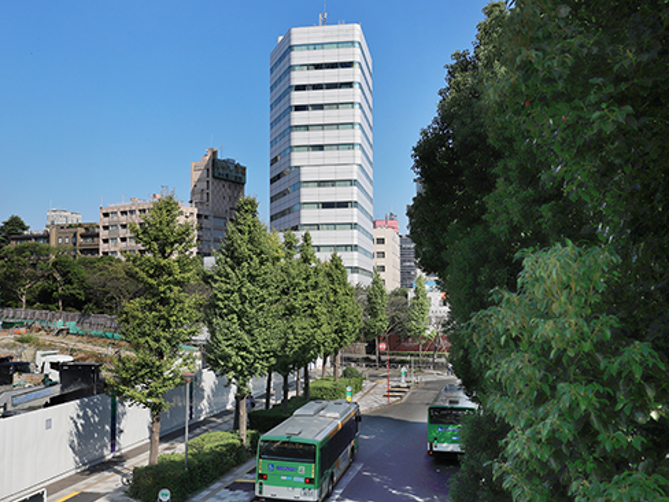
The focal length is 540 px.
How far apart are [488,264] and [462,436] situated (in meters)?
3.87

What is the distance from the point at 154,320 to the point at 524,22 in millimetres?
15191

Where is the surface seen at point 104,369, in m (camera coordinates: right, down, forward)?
(-7.28, 3.77, 17.34)

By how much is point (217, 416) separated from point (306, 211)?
134ft

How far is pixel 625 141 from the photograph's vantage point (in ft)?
14.2

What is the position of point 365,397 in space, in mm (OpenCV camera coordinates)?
(2366, 11137, 41229)

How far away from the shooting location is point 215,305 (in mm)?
21340

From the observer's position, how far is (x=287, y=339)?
25.8 m

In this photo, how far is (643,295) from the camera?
4.56 meters

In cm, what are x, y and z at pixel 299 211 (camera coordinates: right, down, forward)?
(-444, -499, 6949)

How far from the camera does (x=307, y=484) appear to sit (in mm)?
16369

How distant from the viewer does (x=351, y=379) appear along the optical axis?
41112mm

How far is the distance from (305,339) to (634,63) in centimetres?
2472

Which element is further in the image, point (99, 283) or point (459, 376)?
point (99, 283)

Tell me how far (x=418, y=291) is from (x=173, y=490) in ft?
205

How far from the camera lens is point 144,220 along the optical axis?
56.5ft

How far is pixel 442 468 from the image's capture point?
72.9 feet

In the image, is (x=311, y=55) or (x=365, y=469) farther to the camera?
(x=311, y=55)

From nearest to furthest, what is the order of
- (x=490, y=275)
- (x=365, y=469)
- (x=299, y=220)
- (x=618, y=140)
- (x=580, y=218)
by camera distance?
(x=618, y=140), (x=580, y=218), (x=490, y=275), (x=365, y=469), (x=299, y=220)

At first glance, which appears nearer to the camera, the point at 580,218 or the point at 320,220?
the point at 580,218

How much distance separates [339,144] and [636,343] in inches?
2621

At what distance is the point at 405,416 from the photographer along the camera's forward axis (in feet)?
111

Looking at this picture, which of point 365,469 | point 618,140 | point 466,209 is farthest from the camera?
point 365,469
